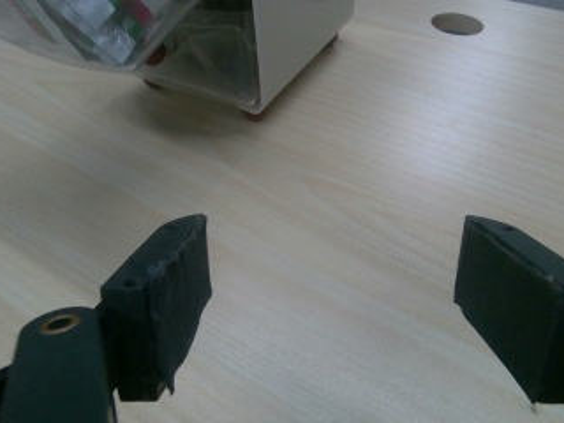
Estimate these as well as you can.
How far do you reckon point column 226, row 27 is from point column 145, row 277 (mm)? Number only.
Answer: 186
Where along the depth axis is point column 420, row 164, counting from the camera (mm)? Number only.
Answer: 239
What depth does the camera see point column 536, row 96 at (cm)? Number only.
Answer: 28.4
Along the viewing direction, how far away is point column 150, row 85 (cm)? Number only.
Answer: 30.4
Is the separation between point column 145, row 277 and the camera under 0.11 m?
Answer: yes
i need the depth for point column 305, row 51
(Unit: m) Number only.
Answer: 0.274
